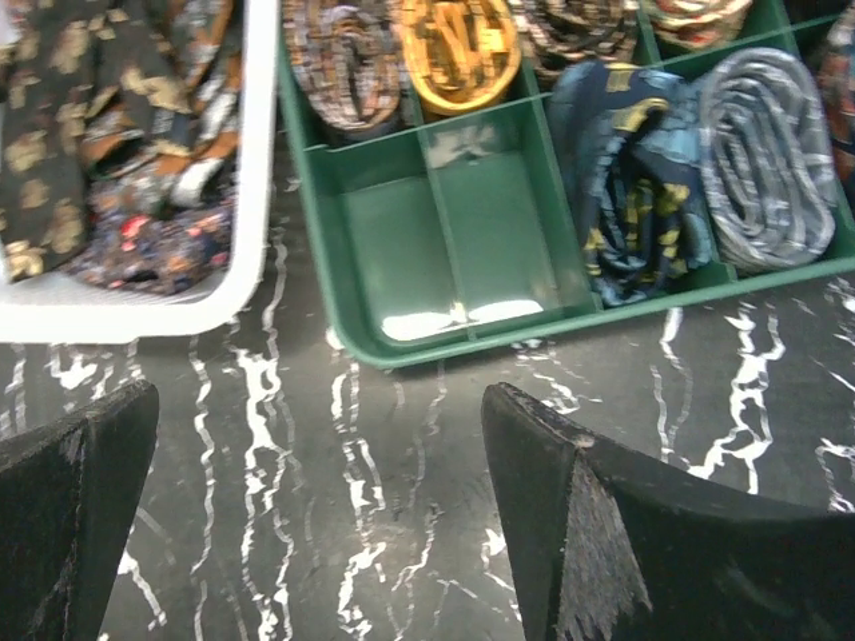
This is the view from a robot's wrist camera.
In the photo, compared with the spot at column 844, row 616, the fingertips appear higher.
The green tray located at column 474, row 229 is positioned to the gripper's right.
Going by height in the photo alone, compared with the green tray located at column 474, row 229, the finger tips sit lower.
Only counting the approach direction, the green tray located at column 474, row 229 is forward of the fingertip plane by 18.7 centimeters.
